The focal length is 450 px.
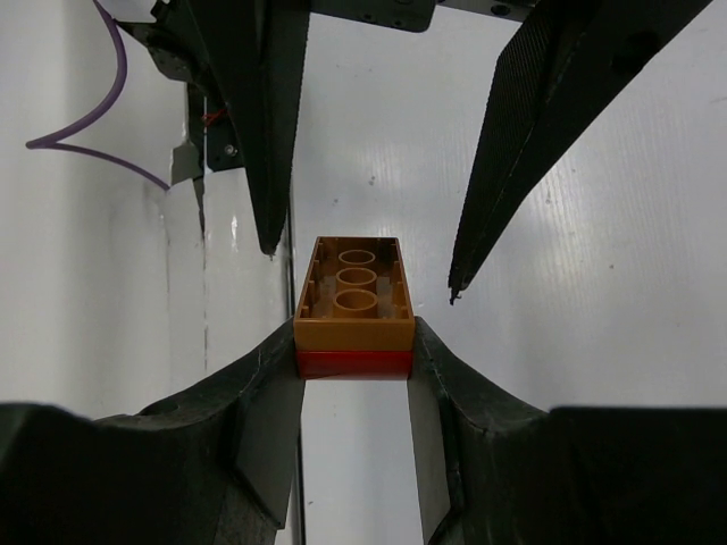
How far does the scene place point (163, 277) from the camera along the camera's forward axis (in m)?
0.49

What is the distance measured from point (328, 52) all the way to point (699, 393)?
45.5 centimetres

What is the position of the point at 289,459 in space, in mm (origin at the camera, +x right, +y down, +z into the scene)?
(-21, 48, 114)

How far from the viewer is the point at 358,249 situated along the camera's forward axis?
0.546ft

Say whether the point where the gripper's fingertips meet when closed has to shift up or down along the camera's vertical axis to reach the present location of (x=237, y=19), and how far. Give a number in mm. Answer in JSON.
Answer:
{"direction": "up", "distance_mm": 71}

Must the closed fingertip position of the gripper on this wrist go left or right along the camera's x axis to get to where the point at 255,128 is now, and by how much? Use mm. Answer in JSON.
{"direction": "left", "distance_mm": 24}

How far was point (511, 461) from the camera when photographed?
1.74 inches

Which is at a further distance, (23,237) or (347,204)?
(23,237)

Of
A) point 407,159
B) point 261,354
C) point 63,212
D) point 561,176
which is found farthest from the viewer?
point 63,212

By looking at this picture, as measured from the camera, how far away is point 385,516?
15.07 inches

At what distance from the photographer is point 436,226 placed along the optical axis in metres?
0.41

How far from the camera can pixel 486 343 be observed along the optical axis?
1.249 feet

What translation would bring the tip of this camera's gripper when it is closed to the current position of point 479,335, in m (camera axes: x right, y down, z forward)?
(0.097, 0.038, 0.234)

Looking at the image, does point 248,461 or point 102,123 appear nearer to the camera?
point 248,461

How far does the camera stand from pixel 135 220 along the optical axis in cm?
51.7

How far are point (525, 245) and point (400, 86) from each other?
0.20 metres

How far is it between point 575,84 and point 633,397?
0.33 metres

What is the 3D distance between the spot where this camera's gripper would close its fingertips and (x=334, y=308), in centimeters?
2.6

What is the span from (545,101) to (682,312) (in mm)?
325

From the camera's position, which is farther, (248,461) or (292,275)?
(292,275)

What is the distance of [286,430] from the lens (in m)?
0.11

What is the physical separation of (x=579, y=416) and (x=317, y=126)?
459 mm

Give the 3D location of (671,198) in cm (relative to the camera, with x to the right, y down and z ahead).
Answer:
(24.2, -5.8, 35.7)

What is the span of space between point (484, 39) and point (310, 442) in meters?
0.41

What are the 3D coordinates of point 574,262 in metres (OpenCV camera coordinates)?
(0.168, -0.006, 0.370)

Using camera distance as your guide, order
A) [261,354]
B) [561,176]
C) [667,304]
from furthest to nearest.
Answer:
[561,176] > [667,304] > [261,354]

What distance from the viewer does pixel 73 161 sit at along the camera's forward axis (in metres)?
0.55
